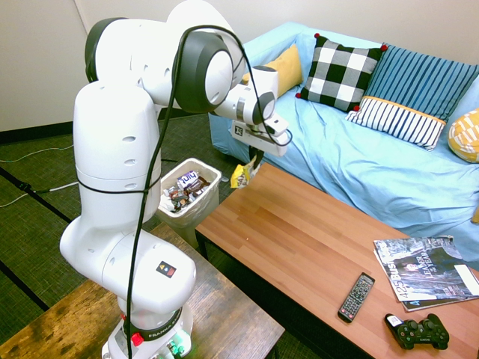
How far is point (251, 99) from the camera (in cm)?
72.3
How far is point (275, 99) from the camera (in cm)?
76.3
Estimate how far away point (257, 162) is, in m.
0.971
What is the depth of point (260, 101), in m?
0.721
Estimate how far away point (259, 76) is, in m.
0.755
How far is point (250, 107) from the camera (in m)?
0.725
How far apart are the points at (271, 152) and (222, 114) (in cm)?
20.7
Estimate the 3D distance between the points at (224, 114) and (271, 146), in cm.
19.1
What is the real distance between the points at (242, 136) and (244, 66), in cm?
41.4
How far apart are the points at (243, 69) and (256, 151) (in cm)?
43.6
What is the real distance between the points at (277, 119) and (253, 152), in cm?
14.8
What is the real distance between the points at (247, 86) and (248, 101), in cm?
5.0
